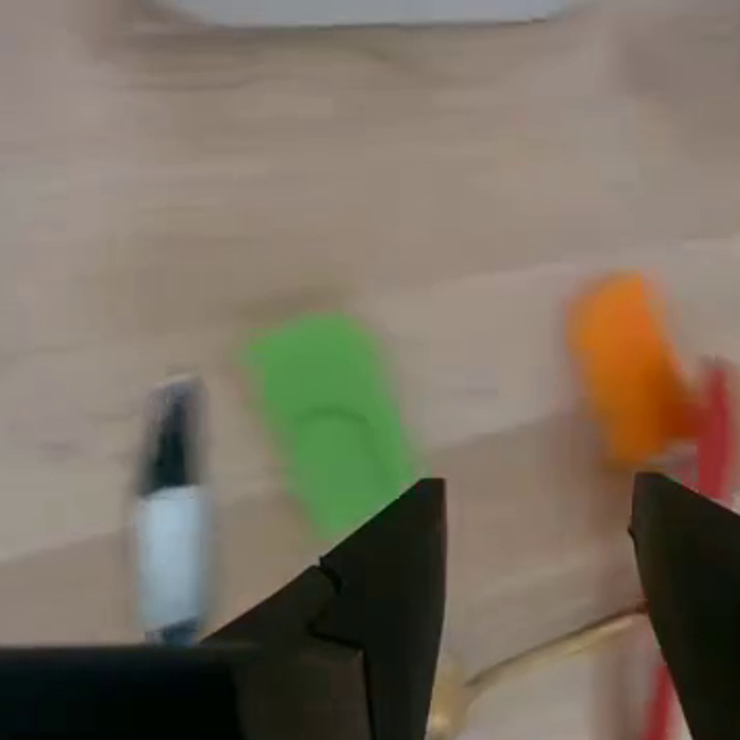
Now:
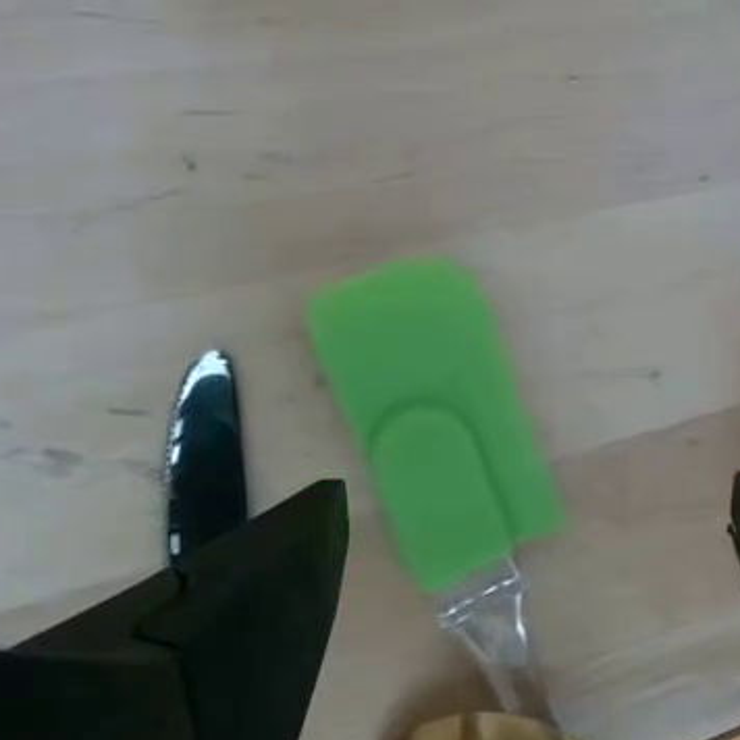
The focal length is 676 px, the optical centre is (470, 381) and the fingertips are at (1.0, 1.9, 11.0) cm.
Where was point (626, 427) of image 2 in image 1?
[468, 430]
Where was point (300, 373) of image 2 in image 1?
[238, 391]
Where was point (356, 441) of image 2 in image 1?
[277, 440]
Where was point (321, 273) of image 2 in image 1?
[253, 322]
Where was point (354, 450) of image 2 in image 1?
[274, 445]
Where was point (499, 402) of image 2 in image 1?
[380, 412]
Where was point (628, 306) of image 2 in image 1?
[468, 346]
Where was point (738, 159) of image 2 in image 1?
[545, 248]
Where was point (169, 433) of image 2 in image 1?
[141, 431]
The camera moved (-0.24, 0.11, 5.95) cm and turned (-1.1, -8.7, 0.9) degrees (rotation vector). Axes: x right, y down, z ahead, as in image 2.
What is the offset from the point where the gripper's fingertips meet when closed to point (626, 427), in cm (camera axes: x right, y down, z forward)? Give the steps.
In image 1: (468, 430)
Lens distortion: small
With the camera's turn undone = (468, 430) rotated by (1.1, 8.7, -0.9) degrees = (572, 417)
Disparity in x = 572 - 626 = -54 px
Pixels from centre = 572 - 470 = 102 px
Depth = (focal length * move right - pixels from centre * move ahead) / disparity = (676 * (-0.24) - 102 * 5.95) / (-54) = (-162.24 - 606.9) / (-54) = -769.14 / (-54) = 14.2 cm
Right of the camera = (x - centre x) * depth / focal length = (626 - 470) * 14.2 / 676 = 3.3 cm
Down from the camera = (y - centre y) * depth / focal length = (427 - 381) * 14.2 / 676 = 1.0 cm
Offset = (right, down, depth) - fingertips = (3.3, 1.0, 14.2) - (1.0, 1.9, 11.0) = (2.3, -0.9, 3.2) cm
Is that point where the fingertips would close? no
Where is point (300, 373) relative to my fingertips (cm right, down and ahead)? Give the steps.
In image 1: (238, 391)
Lens distortion: small
With the camera's turn undone = (238, 391) rotated by (1.1, 8.7, -0.9) degrees = (348, 381)
Disparity in x = 348 - 300 = 48 px
Pixels from centre = 348 - 470 = -122 px
Depth = (focal length * move right - pixels from centre * move ahead) / disparity = (676 * (-0.24) - (-122) * 5.95) / 48 = (-162.24 - (-725.9)) / 48 = 563.66 / 48 = 11.7 cm
Right of the camera = (x - centre x) * depth / focal length = (300 - 470) * 11.7 / 676 = -2.9 cm
Down from the camera = (y - centre y) * depth / focal length = (373 - 381) * 11.7 / 676 = -0.1 cm
Offset = (right, down, depth) - fingertips = (-2.9, -0.1, 11.7) - (1.0, 1.9, 11.0) = (-3.9, -2.0, 0.7) cm
Is that point where the fingertips would close? maybe
